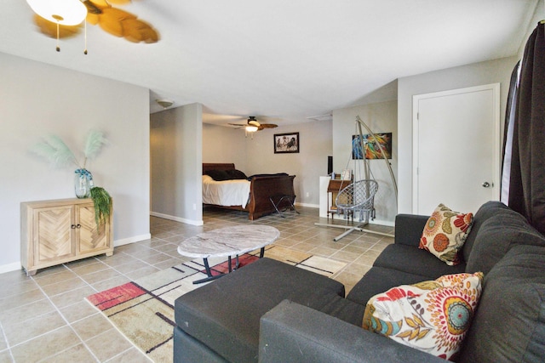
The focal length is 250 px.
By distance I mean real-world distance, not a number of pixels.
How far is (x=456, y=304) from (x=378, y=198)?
177 inches

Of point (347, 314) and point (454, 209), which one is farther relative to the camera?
point (454, 209)

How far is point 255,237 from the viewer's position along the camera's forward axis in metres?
2.40

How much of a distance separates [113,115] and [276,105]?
111 inches

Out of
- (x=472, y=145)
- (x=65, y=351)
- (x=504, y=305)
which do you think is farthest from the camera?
(x=472, y=145)

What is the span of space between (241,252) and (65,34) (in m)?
2.49

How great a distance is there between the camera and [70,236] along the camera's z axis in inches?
112

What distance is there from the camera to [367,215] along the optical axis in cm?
461

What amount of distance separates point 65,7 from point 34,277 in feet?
8.45

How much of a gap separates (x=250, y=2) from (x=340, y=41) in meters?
1.02

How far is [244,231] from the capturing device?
103 inches

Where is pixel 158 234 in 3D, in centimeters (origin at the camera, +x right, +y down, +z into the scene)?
(-189, 88, 420)

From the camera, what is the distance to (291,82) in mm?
3664

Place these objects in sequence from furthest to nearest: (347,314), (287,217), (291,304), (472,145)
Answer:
(287,217), (472,145), (347,314), (291,304)

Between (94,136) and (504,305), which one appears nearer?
(504,305)

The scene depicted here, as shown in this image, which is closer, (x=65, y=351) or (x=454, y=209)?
(x=65, y=351)

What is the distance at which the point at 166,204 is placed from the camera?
5.43 metres

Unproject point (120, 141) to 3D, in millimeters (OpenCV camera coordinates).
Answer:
(-2164, -570, 3598)

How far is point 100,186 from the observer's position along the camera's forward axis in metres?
3.41

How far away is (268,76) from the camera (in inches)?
134

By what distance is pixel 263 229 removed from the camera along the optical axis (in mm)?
2664

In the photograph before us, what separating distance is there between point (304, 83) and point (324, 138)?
132 inches

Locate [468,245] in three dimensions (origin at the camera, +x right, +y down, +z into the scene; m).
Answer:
(1.31, 0.43, 1.69)
